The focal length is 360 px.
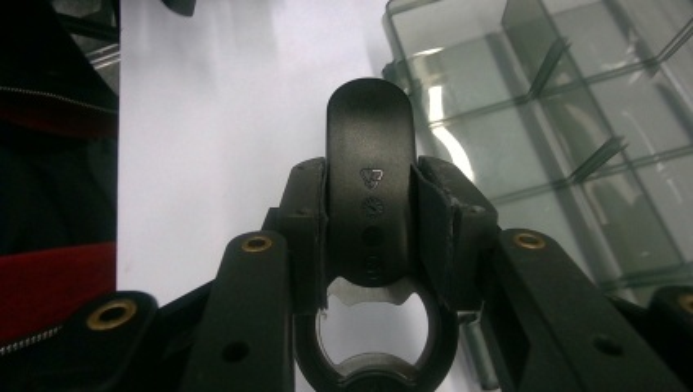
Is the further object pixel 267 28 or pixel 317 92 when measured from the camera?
pixel 267 28

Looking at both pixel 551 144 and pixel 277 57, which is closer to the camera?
pixel 551 144

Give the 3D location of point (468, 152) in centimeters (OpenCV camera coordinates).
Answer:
(6.2, -2.2, 18.0)

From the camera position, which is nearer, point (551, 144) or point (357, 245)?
point (357, 245)

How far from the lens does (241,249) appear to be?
2.74 inches

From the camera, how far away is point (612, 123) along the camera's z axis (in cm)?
17.0

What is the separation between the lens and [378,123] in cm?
9.9

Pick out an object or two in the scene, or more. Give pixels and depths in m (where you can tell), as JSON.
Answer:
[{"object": "clear compartment box", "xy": [563, 133]}, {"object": "black bottle opener", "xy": [371, 183], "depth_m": 0.094}]

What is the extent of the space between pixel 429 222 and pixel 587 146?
130mm

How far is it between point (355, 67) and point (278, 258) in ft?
0.554

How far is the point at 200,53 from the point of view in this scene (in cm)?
23.9

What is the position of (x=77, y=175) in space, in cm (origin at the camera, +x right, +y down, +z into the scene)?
(-21.8, -1.6, 28.6)

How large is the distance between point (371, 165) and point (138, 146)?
7.44 inches

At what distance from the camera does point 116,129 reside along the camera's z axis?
1.183ft

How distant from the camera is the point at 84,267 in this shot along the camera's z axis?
21.7cm

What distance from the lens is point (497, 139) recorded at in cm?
17.9

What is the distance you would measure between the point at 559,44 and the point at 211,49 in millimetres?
212

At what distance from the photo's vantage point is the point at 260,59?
0.227m
